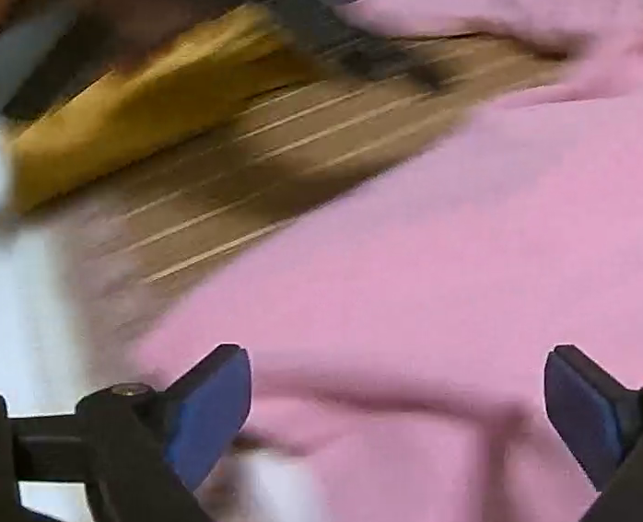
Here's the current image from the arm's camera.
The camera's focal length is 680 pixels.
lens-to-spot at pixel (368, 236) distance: 29.1 centimeters
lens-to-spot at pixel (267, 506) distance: 20.6 centimeters
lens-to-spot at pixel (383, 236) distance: 29.0 centimeters
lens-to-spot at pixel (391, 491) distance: 20.6 centimeters
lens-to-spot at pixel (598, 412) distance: 10.2 centimeters
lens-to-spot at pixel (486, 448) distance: 20.8 centimeters
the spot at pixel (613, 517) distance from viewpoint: 6.3 centimeters
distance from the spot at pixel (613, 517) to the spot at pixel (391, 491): 15.0 centimeters
